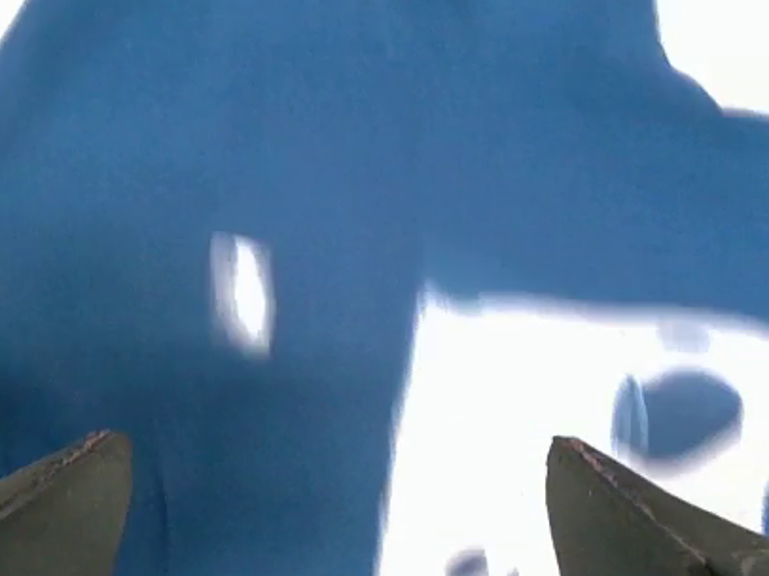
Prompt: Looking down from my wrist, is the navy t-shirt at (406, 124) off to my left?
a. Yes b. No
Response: b. No

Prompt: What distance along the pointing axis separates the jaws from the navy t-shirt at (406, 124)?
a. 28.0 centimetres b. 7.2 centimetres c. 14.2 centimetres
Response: c. 14.2 centimetres

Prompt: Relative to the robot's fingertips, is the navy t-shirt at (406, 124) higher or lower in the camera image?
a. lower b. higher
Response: b. higher

